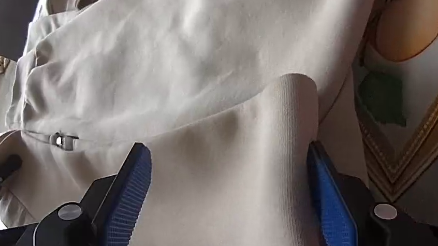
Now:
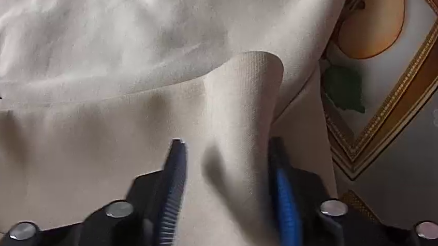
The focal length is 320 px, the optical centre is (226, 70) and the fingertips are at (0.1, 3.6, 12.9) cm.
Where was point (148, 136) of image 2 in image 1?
[189, 169]
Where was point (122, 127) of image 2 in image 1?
[165, 162]
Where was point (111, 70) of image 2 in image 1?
[161, 104]
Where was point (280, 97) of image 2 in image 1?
[315, 119]
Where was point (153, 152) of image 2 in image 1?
[196, 183]
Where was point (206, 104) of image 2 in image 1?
[238, 136]
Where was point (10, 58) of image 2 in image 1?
[84, 99]
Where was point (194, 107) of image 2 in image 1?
[226, 139]
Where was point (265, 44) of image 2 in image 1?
[294, 62]
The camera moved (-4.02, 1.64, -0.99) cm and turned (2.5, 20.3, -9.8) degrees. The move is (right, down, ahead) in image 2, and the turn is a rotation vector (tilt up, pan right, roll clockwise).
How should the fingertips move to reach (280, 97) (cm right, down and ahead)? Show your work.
In image 1: (315, 119)
Lens distortion: small
Without the rotation = (315, 119) rotated by (-2.5, -20.3, 9.8) degrees = (190, 136)
Disparity in x = 190 − 280 = -90 px
Pixels from centre = 190 − 226 = -36 px
Depth = (focal length × move right − pixels from centre × move ahead) ÷ disparity = (320 × (-4.02) − (-36) × (-0.99)) ÷ (-90) = (-1286.4 − 35.64) ÷ (-90) = -1322.04 ÷ (-90) = 14.7 cm
Right of the camera = (x − centre x) × depth ÷ focal length = (280 − 226) × 14.7 ÷ 320 = 2.5 cm
Down from the camera = (y − centre y) × depth ÷ focal length = (97 − 70) × 14.7 ÷ 320 = 1.2 cm
From the fingertips = (right, down, depth) − fingertips = (2.5, 1.2, 14.7) − (0.1, 3.6, 12.9) = (2.4, -2.4, 1.8) cm
Between the fingers? no
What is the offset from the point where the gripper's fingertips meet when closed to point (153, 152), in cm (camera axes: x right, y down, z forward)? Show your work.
In image 1: (196, 183)
Lens distortion: small
Without the rotation = (196, 183) rotated by (-2.5, -20.3, 9.8) degrees = (47, 195)
Disparity in x = 47 − 153 = -106 px
Pixels from centre = 47 − 226 = -179 px
Depth = (focal length × move right − pixels from centre × move ahead) ÷ disparity = (320 × (-4.02) − (-179) × (-0.99)) ÷ (-106) = (-1286.4 − 177.21) ÷ (-106) = -1463.61 ÷ (-106) = 13.8 cm
Right of the camera ≈ -3.3 cm
Down from the camera ≈ 3.7 cm
From the fingertips = (right, down, depth) − fingertips = (-3.3, 3.7, 13.8) − (0.1, 3.6, 12.9) = (-3.4, 0.1, 0.9) cm
Between the fingers? maybe
